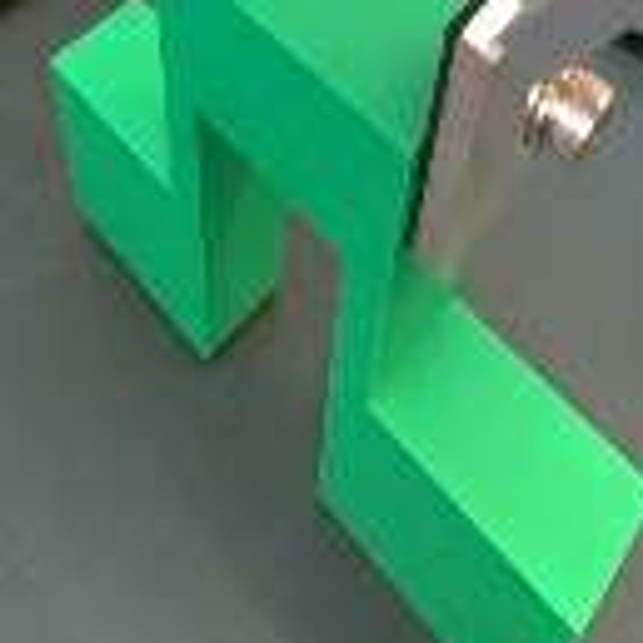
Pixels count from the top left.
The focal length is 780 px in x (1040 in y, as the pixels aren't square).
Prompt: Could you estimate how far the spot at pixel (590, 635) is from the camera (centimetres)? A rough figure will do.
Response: 19

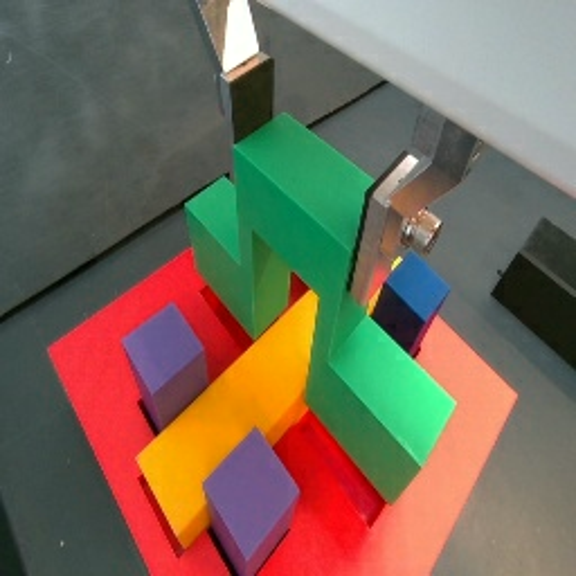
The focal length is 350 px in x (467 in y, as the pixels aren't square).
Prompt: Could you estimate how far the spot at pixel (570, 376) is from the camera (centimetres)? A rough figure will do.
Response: 32

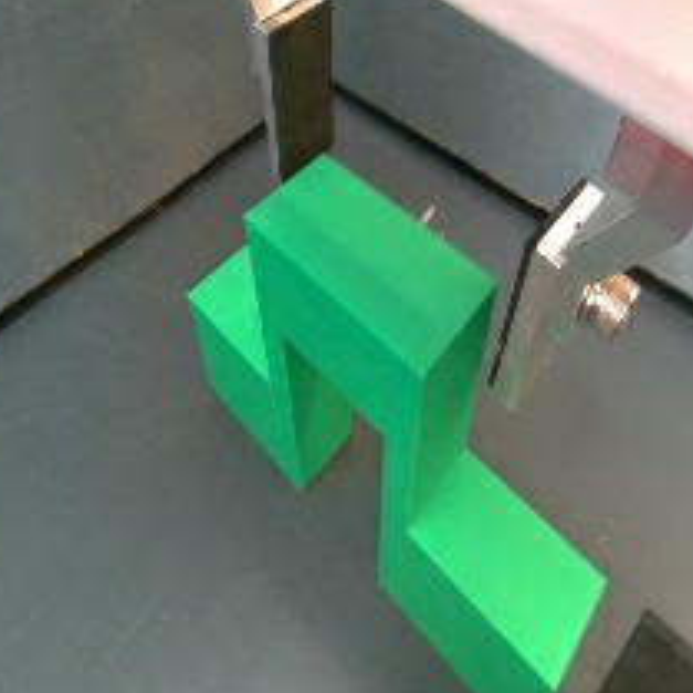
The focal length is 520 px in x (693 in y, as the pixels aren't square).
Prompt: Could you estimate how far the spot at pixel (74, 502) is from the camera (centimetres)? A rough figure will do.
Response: 21

